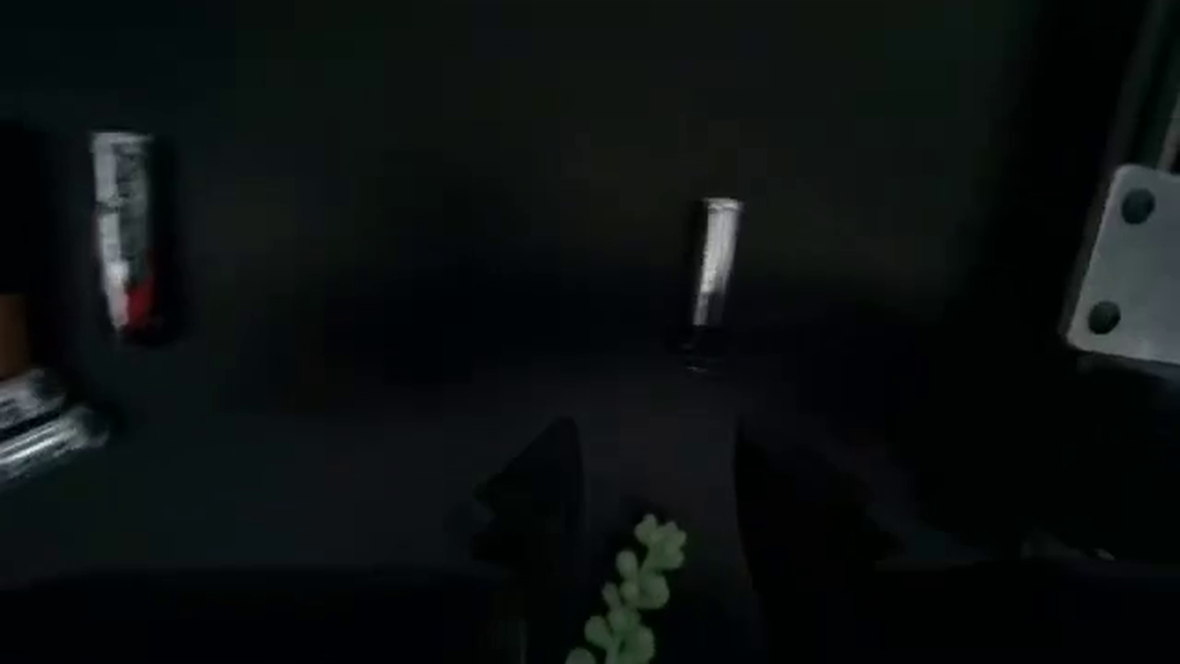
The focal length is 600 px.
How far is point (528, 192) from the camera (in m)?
0.146
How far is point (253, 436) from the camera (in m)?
0.142
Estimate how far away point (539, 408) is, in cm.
15.6
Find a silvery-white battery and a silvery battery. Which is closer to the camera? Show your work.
Silvery-white battery: pixel (723, 209), depth ≈ 15.3 cm
Silvery battery: pixel (120, 148), depth ≈ 12.3 cm
Comparison: 12.3 < 15.3
Closer to the camera: silvery battery
